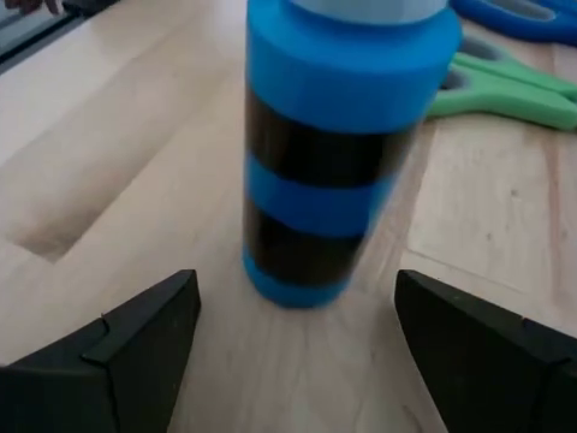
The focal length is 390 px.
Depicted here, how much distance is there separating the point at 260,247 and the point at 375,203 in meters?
0.029

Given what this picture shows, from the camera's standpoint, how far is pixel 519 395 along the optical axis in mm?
66

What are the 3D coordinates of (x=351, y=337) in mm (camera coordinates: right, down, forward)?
(16, 32, 103)

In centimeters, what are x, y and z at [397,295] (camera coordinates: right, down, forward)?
(2.9, 2.1, 10.8)

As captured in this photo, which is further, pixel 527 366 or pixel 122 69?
pixel 122 69

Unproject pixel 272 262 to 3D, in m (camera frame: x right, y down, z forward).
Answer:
(-0.004, 0.011, 0.094)

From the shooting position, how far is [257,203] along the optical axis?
0.274ft

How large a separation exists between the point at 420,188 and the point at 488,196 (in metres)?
0.024

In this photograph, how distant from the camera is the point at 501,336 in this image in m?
0.070

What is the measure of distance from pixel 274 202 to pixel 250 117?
1.8 cm

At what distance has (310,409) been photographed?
91 mm

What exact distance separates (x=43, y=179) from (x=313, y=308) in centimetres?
9.3

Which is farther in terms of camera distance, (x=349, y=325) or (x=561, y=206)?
(x=561, y=206)

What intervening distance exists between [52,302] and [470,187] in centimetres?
13.7

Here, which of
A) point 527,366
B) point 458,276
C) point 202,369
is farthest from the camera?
point 458,276

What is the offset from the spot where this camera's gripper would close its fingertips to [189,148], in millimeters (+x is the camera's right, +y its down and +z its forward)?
(-37, -43, 25)

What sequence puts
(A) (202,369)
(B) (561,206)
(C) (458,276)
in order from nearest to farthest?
(A) (202,369) < (C) (458,276) < (B) (561,206)

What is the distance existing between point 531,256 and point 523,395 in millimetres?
74

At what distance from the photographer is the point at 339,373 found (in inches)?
3.82

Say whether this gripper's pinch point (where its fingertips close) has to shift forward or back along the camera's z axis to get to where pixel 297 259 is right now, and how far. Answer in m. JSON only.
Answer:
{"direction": "back", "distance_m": 0.020}

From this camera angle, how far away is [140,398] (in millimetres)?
68

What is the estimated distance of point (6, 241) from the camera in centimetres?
10.5

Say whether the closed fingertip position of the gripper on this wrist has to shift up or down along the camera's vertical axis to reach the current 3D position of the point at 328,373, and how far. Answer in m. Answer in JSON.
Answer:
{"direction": "down", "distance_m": 0.019}

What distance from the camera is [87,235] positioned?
0.110 meters

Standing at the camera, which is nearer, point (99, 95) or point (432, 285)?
point (432, 285)

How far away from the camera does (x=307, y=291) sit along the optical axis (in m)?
0.099

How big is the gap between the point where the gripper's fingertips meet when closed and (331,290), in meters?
0.012
